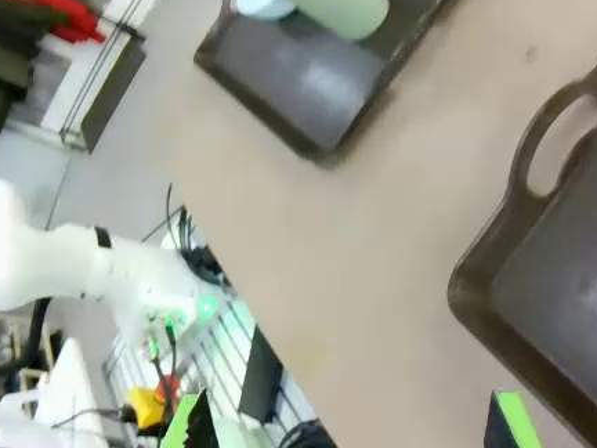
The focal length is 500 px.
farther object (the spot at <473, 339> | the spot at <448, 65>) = the spot at <448, 65>
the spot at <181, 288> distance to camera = 31.3 inches
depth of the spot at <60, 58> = 138.9 inches
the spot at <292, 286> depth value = 18.8 inches
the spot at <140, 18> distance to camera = 142.8 inches
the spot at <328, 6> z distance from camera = 17.6 inches
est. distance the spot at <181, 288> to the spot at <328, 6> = 20.2 inches
